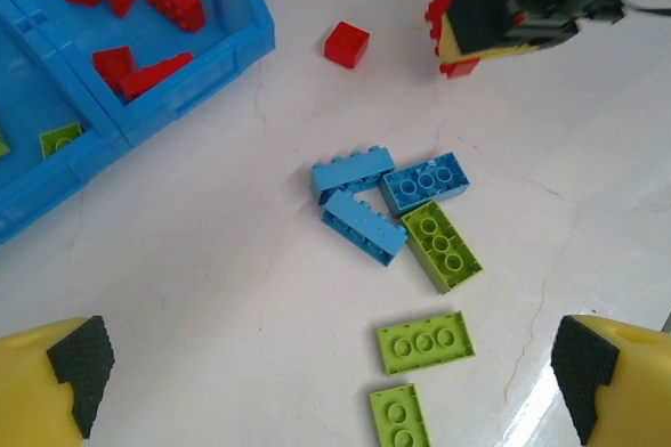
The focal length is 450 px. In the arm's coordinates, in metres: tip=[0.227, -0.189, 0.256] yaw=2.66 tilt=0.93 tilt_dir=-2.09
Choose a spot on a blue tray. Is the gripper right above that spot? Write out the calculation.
Blue tray: pixel (255, 34)
Spot straight below the gripper: (310, 386)
Gap right in the picture ≈ -0.048 m
Gap up in the picture ≈ 0.260 m
Picture right, in the arm's axes = (cos(yaw), sin(yaw)) = (cos(2.66), sin(2.66)) = (-0.886, 0.463)
Picture up, in the arm's axes = (-sin(yaw), cos(yaw)) = (-0.463, -0.886)
Move = gap right · picture right + gap up · picture up = -0.048 · (-0.886, 0.463) + 0.260 · (-0.463, -0.886) = (-0.078, -0.253) m
Goal = tip + move = (0.227, -0.189) + (-0.078, -0.253) = (0.149, -0.442) m
Length of the move = √((-0.078)² + (-0.253)²) = 0.265 m
Lined up (within 0.02 m)? 0.265 ≥ 0.02, so no
